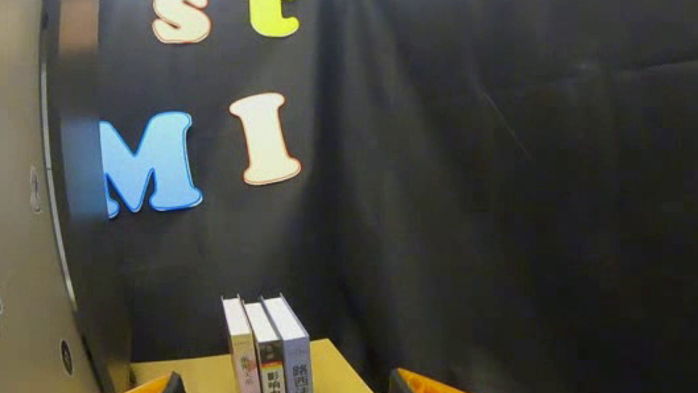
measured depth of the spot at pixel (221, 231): 1.10 m
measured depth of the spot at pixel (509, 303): 0.84 m
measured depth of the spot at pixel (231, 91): 1.16 m
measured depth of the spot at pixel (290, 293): 1.15 m
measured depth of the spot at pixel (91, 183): 0.53 m
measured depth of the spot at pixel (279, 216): 1.16 m
